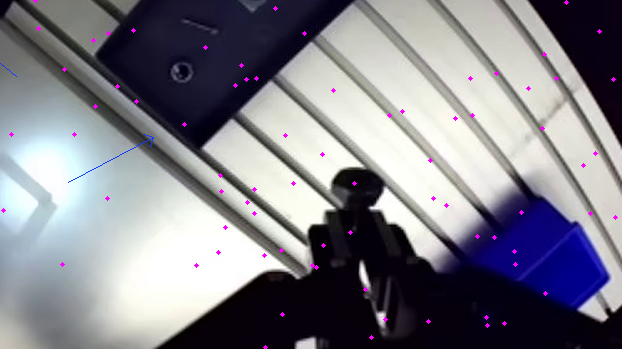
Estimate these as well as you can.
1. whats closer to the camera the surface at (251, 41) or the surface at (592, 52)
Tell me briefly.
The surface at (251, 41) sits closer.
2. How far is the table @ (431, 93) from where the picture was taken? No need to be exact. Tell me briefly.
The table @ (431, 93) sits about 43 centimeters away.
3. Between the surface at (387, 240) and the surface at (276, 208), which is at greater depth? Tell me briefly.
Looks like the surface at (276, 208).
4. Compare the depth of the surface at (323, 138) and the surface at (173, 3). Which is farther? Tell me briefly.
My answer is the surface at (323, 138).
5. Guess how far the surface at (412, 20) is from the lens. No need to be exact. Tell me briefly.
About 40 centimeters from the camera.
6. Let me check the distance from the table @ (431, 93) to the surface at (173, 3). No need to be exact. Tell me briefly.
I'd say 24 centimeters.
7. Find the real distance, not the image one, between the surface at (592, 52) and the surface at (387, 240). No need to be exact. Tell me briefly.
Close to 158 centimeters.
